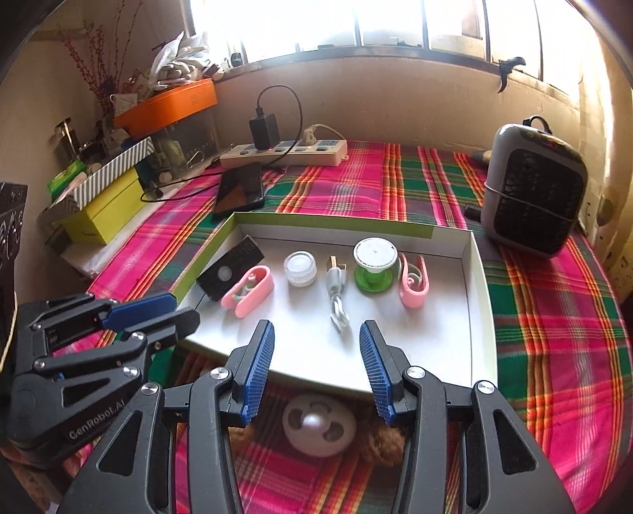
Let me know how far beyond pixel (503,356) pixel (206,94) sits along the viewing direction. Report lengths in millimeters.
Around 293 mm, I think.

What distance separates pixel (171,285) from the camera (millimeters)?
Approximately 236 mm.

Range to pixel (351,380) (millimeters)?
149 mm from the camera.

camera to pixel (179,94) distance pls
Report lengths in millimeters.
I'd estimate 358 mm.

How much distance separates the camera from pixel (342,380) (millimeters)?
It's roughly 150 mm from the lens.

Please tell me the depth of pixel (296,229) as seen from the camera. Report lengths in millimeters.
Around 242 mm.

